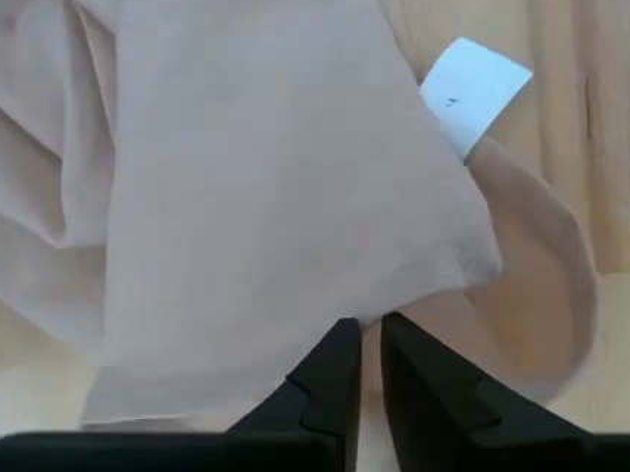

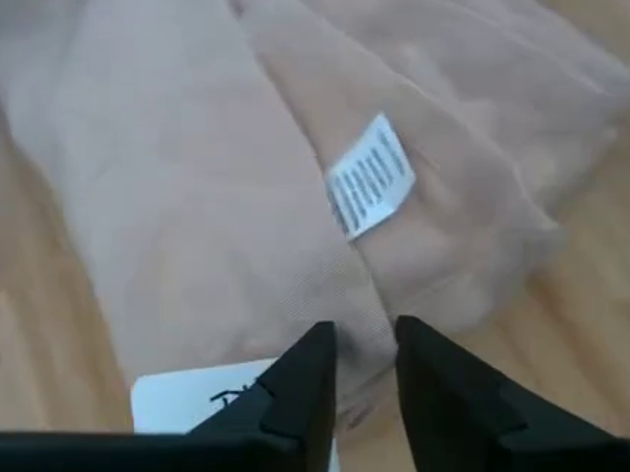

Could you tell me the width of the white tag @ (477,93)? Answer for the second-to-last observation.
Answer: Something like 1.1 in.
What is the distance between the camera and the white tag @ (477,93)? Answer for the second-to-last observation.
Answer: Around 5.7 in.
